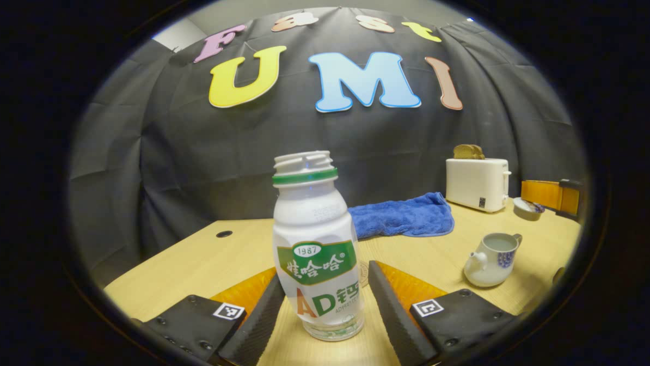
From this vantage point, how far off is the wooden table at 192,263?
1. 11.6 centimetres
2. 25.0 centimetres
2. 25.0 centimetres
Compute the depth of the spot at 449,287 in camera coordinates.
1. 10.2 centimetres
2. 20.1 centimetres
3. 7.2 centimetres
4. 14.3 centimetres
4. 14.3 centimetres
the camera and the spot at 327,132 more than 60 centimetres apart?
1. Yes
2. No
2. No
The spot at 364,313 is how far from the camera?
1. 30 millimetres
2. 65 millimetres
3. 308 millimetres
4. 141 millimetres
4. 141 millimetres
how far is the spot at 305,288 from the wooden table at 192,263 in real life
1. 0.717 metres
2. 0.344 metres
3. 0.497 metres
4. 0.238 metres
2. 0.344 metres
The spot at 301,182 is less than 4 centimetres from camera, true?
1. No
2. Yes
1. No
